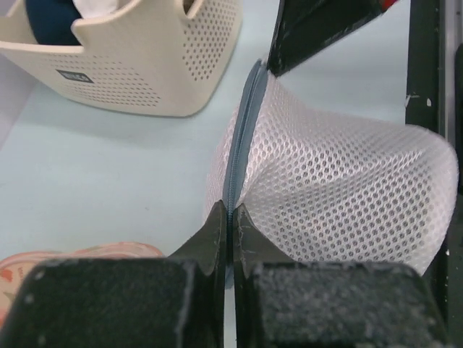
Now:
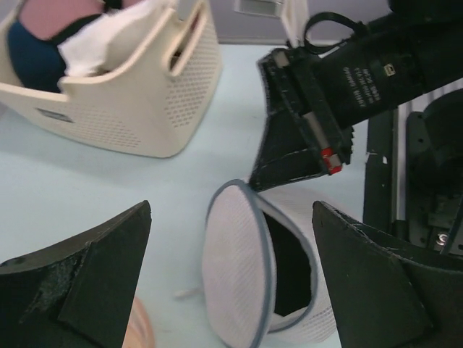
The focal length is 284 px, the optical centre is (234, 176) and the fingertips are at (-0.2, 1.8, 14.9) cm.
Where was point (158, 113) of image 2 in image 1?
[175, 62]
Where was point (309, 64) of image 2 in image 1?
out of view
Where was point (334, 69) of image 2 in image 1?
out of view
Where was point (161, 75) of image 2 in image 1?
[176, 16]
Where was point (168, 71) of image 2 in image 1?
[184, 13]
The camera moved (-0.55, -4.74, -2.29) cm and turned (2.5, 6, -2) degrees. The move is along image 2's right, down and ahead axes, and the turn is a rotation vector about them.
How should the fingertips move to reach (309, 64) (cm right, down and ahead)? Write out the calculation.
Same point in image 1: out of view, so can't triangulate
Estimated depth ≈ 19.4 cm
Right of the camera = (x - centre x) * depth / focal length = (309 - 234) * 19.4 / 284 = 5.1 cm
Down from the camera = (y - centre y) * depth / focal length = (64 - 176) * 19.4 / 284 = -7.7 cm
Offset = (right, down, depth) - fingertips = (5.1, -7.7, 19.4) - (-0.2, 1.8, 14.9) = (5.3, -9.5, 4.5) cm
Between the fingers? no
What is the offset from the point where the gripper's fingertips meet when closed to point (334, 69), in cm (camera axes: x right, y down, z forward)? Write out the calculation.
Same point in image 1: out of view, so can't triangulate
Estimated depth ≈ 19.5 cm
Right of the camera = (x - centre x) * depth / focal length = (334 - 234) * 19.5 / 284 = 6.9 cm
Down from the camera = (y - centre y) * depth / focal length = (69 - 176) * 19.5 / 284 = -7.3 cm
Offset = (right, down, depth) - fingertips = (6.9, -7.3, 19.5) - (-0.2, 1.8, 14.9) = (7.1, -9.1, 4.6) cm
Between the fingers? no
